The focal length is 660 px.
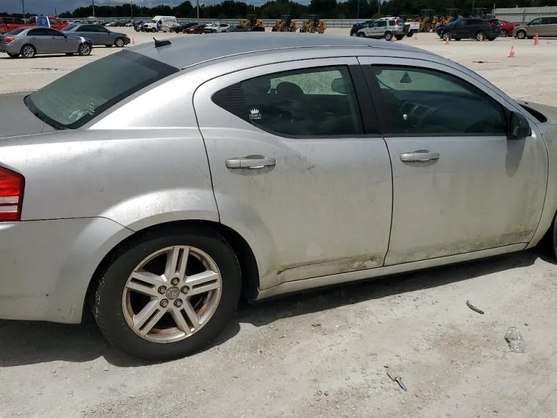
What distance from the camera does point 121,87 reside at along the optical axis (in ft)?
11.4

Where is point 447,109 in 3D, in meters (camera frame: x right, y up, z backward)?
(1.05, 0.62, -4.08)

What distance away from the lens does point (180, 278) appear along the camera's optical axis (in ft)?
10.8

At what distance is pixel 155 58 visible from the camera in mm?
3718

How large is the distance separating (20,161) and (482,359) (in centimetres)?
253

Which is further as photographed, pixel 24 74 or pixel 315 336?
pixel 24 74

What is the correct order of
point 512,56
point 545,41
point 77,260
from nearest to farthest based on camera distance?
point 77,260, point 512,56, point 545,41

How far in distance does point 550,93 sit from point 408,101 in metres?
12.0

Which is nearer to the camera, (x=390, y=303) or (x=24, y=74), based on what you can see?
(x=390, y=303)

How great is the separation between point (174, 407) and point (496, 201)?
2356 mm

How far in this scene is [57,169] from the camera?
297 centimetres

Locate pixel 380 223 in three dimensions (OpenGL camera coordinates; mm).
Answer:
(584, -83, -3768)

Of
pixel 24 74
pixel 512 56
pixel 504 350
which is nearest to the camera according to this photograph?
pixel 504 350

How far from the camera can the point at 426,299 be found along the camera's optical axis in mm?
4187

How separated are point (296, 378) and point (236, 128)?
1.30 meters

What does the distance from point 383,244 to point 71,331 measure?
1.84 metres

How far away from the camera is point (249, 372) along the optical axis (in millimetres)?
3369

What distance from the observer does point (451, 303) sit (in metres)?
4.15

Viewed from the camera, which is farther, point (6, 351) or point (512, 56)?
point (512, 56)

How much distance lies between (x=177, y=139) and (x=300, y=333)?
4.36 ft

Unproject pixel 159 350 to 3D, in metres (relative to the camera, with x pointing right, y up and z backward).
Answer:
(-0.60, -0.72, -3.37)

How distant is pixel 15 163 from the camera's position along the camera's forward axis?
292 centimetres

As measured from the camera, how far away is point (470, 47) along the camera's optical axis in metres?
34.8
